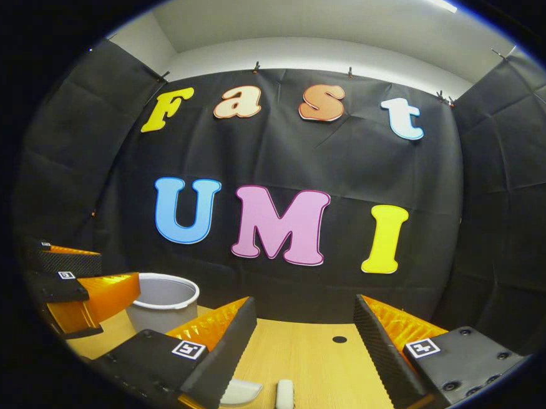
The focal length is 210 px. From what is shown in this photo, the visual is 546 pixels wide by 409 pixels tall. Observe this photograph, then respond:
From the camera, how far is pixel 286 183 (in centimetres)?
59.7

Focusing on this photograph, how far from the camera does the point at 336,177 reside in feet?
1.897

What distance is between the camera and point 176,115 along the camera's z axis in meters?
0.692

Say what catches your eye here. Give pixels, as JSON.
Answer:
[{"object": "white broom", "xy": [284, 398]}]

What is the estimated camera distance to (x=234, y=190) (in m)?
0.620

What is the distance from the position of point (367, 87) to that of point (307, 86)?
0.241 meters

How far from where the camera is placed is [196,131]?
0.664 m

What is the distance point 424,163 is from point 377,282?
494mm

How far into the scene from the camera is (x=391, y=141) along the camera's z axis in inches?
22.23

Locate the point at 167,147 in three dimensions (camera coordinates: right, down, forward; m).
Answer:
(-0.422, -0.255, 0.681)

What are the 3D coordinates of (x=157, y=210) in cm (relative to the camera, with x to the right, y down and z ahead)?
(-43.2, 1.9, 65.4)

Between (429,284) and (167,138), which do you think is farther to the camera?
(167,138)

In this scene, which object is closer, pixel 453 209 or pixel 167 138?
pixel 453 209

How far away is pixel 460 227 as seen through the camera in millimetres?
486

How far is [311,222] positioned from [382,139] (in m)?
0.402

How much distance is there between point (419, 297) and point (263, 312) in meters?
0.547

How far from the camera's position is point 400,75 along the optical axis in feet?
2.074

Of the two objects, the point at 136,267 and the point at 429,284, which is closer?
the point at 429,284
